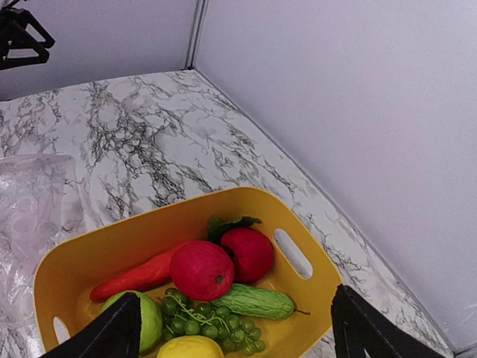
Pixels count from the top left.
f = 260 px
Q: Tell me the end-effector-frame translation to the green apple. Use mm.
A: 86 millimeters to the left, then 149 millimeters down, then 87 millimeters forward
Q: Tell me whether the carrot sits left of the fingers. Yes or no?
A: yes
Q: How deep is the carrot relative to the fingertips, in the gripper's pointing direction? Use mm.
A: ~157 millimeters
